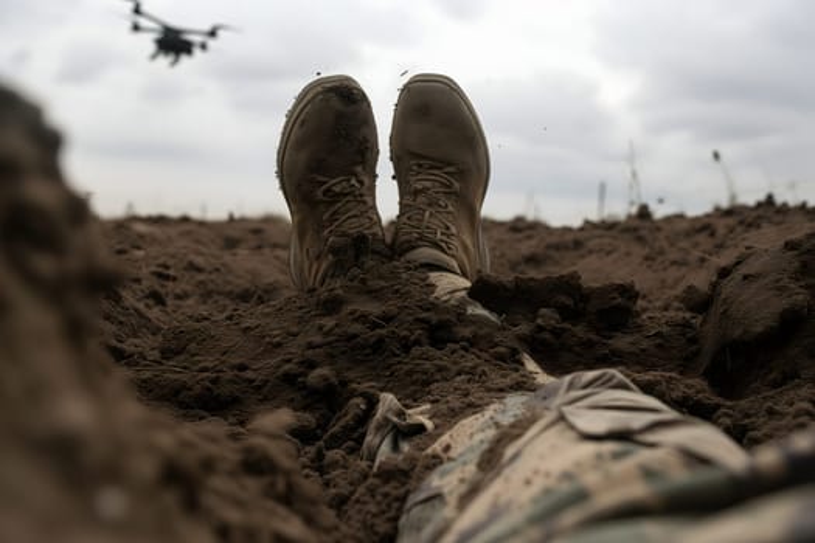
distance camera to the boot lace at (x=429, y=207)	162 cm
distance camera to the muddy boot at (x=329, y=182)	159 cm
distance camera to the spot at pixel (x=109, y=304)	165 cm
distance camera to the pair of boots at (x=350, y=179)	160 cm
